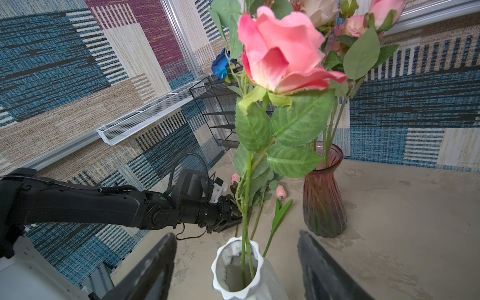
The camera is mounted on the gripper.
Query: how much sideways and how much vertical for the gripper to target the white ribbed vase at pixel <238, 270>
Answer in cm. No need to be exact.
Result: Right: 0 centimeters / down: 17 centimeters
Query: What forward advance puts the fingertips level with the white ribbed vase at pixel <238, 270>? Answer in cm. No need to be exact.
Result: 8 centimeters
